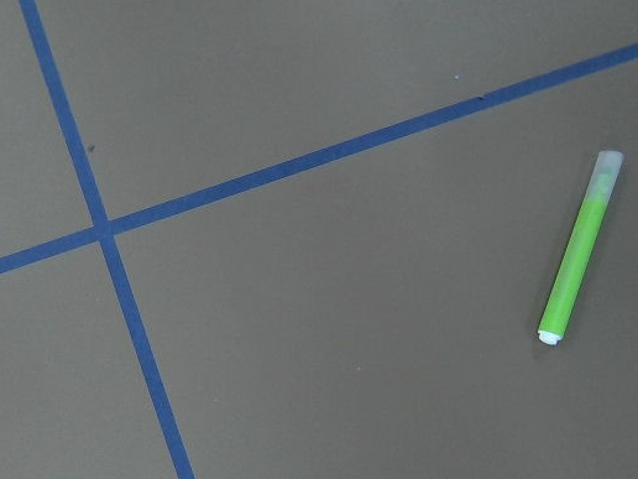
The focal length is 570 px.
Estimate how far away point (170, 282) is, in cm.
38.0
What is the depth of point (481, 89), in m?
0.390
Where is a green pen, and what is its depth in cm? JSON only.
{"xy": [579, 248], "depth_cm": 37.4}
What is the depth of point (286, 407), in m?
0.378
